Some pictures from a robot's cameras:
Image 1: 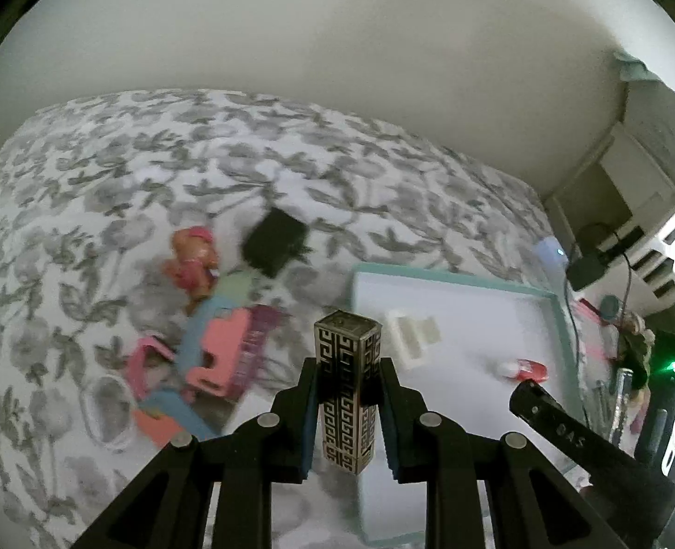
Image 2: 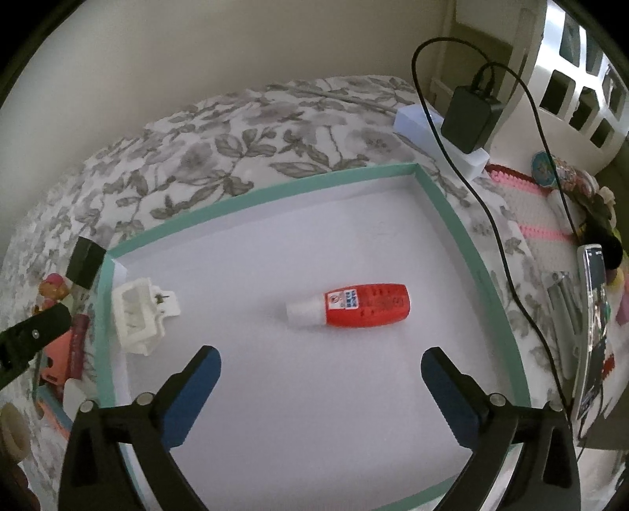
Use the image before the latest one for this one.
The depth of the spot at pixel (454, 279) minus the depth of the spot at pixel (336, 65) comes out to -127 millimetres.
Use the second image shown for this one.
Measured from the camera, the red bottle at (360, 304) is 135 millimetres away.
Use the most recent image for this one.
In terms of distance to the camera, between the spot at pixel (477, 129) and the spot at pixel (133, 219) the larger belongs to the spot at pixel (133, 219).
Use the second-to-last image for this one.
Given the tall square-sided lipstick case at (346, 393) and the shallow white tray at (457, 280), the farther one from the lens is the shallow white tray.
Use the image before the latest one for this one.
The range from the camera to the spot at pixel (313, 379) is 102 millimetres.
